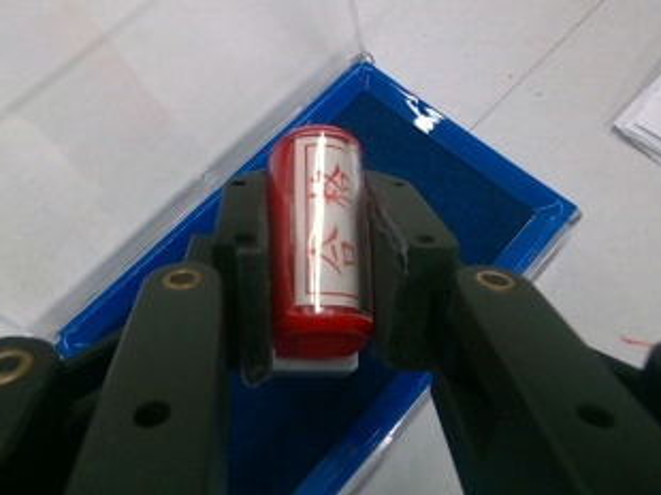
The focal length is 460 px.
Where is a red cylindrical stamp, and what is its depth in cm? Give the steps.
Position in the image: (316, 186)
Endpoints: (314, 126), (324, 356)
Size in the image = √((324 - 314)² + (356 - 126)²) = 230 px
Real size ≈ 5.2 cm
Depth = focal length × real size / size in the image = 460 × 5.2 / 230 = 10.4 cm
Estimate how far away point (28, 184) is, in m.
0.165
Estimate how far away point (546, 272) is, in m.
0.144
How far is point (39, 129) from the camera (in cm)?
17.3
